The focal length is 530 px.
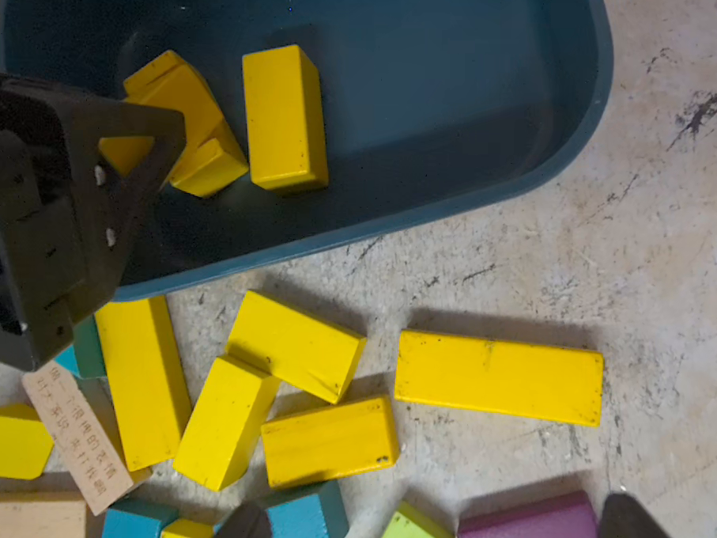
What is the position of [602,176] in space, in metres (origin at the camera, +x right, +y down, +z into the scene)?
(0.118, -0.041, 0.240)

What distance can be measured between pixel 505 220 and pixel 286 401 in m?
0.135

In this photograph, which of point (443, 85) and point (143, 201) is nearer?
point (143, 201)

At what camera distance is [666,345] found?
8.98 inches

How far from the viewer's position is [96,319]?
284 millimetres

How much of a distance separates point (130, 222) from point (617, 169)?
211 mm

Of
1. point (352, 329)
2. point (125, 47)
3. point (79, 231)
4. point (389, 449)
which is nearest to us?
point (79, 231)

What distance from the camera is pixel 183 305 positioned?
0.289 meters

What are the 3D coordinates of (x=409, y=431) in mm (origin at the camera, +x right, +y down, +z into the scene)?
(26, 72, 255)

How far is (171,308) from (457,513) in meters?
0.171

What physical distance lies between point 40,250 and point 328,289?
132mm

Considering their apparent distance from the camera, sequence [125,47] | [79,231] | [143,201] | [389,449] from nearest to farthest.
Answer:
[79,231]
[143,201]
[389,449]
[125,47]

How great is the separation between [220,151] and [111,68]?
83 mm

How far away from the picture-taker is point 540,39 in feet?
0.809

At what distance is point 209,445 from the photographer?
0.254 m

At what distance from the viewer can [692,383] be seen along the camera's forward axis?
0.224m

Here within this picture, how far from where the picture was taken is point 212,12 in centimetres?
29.1

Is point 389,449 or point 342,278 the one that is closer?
point 389,449

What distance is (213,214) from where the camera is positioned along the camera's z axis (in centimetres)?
28.5

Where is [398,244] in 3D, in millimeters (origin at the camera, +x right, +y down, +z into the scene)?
(22, -12, 263)

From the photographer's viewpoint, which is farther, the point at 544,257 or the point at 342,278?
the point at 342,278

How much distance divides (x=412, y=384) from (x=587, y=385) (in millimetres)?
77

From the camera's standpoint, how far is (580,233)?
241 millimetres
